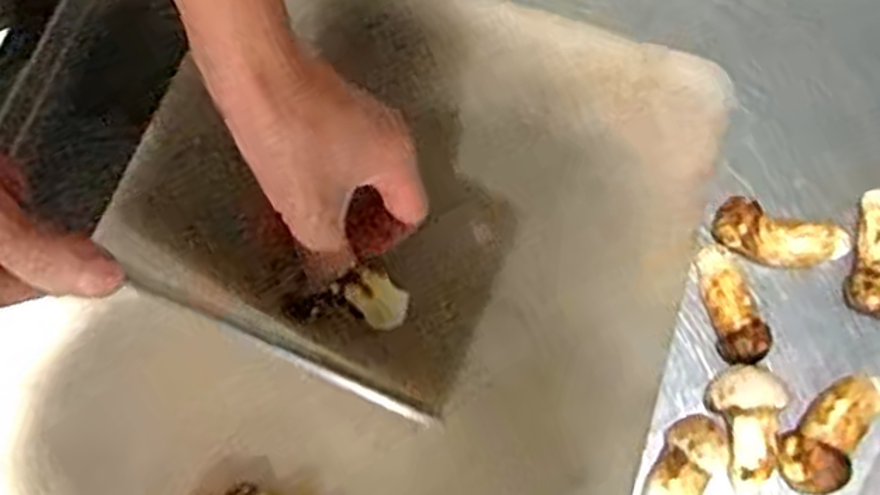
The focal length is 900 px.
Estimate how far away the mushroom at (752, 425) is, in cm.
42.3
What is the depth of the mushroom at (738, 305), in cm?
44.1
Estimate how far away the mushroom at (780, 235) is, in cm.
45.4
